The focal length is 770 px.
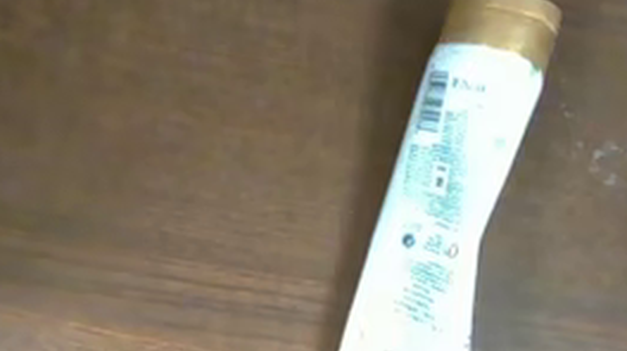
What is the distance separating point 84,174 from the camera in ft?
1.156

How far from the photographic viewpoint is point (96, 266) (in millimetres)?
352

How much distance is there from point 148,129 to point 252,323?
102mm

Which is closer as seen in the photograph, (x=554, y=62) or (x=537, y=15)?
(x=537, y=15)

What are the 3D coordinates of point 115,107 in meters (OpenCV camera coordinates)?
(-0.091, -0.031, 0.353)

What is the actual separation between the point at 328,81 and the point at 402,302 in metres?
0.106

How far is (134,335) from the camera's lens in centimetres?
35.3

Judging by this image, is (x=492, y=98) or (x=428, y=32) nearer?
(x=492, y=98)

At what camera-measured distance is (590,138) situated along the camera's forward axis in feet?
1.188

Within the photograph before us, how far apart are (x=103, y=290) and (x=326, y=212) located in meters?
0.109

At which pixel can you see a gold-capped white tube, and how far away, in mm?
[435,273], 316 mm

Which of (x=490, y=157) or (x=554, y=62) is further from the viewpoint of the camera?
(x=554, y=62)

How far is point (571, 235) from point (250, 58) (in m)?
0.170

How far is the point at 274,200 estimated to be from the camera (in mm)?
356

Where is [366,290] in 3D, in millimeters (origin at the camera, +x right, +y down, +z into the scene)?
(23, 50, 337)

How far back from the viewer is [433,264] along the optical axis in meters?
0.317

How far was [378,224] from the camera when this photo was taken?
1.106ft

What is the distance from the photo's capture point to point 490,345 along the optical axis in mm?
360
